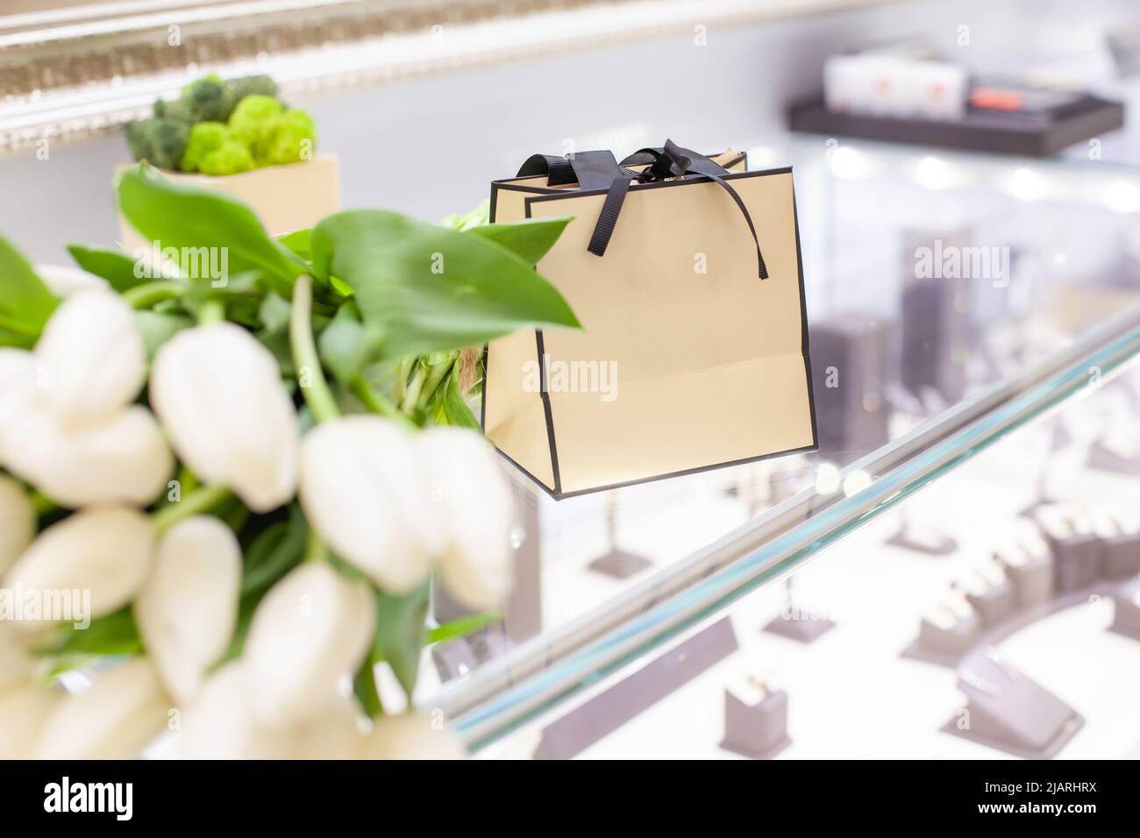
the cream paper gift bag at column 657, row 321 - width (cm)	17.8
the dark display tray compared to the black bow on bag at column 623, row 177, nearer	black bow on bag
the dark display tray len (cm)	34.3
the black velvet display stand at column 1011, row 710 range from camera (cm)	95.2
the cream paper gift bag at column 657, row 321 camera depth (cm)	85.6
